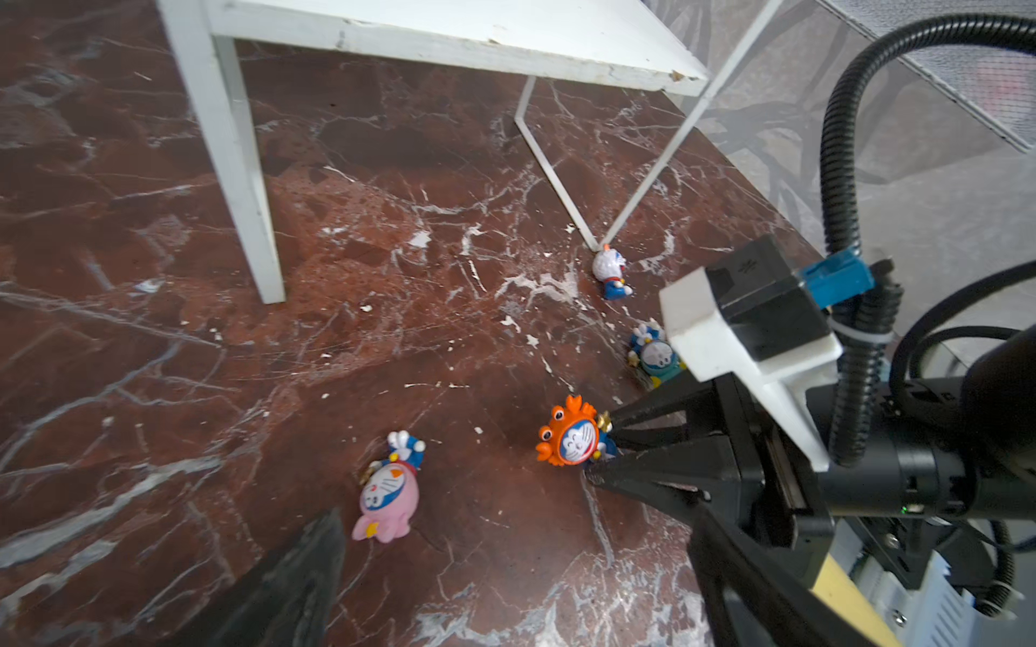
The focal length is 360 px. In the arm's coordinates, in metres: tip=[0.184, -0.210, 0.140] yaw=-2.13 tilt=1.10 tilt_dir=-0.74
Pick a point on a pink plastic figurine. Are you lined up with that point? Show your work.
Pink plastic figurine: pixel (387, 497)
Spot straight below the gripper: (431, 563)
Error right in the picture: about -0.029 m
Error up in the picture: about 0.024 m
Picture right, in the arm's axes = (cos(yaw), sin(yaw)) = (cos(-2.13), sin(-2.13)) = (-0.531, -0.848)
Picture up, in the arm's axes = (-sin(yaw), cos(yaw)) = (0.848, -0.531)
Move = error right * picture right + error up * picture up = -0.029 * (-0.531, -0.848) + 0.024 * (0.848, -0.531) = (0.036, 0.012) m
New position = tip + move = (0.184, -0.210) + (0.036, 0.012) = (0.220, -0.198) m
Length of the move = sqrt(0.036^2 + 0.012^2) = 0.038 m
Lined up (within 0.02 m)? 0.038 >= 0.02, so no
